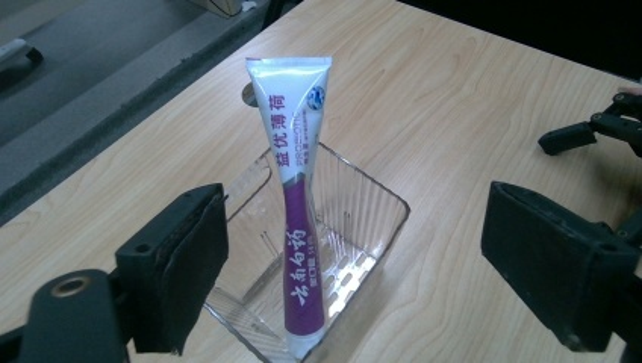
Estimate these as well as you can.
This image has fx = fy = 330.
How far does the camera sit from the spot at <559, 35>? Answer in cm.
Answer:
In camera coordinates, the spot at <559, 35> has a depth of 85.3 cm.
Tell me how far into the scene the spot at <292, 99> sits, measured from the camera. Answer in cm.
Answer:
From the lens, the spot at <292, 99> is about 17.2 cm away.
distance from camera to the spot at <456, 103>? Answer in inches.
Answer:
The range from the camera to the spot at <456, 103> is 14.2 in.
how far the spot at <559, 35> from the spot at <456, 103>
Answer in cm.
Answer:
The direct distance between the spot at <559, 35> and the spot at <456, 103> works out to 74.9 cm.
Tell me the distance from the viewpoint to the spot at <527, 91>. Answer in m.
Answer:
From the viewpoint of this photo, the spot at <527, 91> is 0.363 m away.
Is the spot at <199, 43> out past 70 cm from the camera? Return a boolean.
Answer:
true
